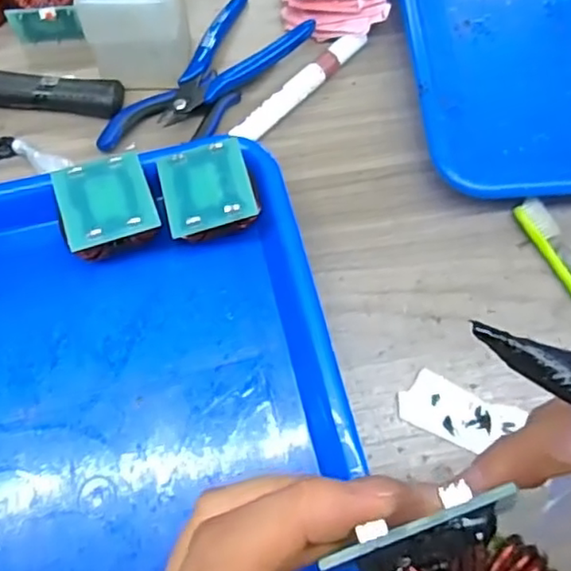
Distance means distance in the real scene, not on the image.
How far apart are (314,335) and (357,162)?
121 mm

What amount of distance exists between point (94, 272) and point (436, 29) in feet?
0.90

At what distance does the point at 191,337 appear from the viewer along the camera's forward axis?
13.38 inches

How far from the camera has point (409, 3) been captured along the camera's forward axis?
0.38 meters

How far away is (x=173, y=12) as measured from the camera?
0.33 m

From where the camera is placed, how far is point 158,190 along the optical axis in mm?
319

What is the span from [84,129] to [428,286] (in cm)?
23.1

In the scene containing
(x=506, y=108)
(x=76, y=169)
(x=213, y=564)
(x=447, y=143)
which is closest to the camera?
(x=213, y=564)

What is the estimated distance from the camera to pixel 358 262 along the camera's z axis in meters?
0.36

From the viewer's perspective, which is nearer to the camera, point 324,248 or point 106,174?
point 106,174

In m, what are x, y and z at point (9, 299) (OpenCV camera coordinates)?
(-0.149, 0.006, 0.341)

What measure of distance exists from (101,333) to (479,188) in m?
0.22

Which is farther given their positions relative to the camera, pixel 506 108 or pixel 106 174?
pixel 506 108

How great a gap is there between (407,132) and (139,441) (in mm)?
234

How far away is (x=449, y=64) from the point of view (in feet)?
1.30

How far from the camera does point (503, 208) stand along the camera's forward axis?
0.37m

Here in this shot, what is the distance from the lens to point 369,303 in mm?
350

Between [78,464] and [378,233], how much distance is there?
0.649 ft

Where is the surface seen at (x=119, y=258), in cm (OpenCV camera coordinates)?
(-9.1, -1.6, 34.4)

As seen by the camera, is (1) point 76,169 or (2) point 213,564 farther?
(1) point 76,169

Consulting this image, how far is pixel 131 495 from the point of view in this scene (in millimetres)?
318

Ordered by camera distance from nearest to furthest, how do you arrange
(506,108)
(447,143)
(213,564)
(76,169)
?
(213,564) → (76,169) → (447,143) → (506,108)

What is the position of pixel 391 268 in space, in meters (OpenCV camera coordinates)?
(0.061, -0.011, 0.357)
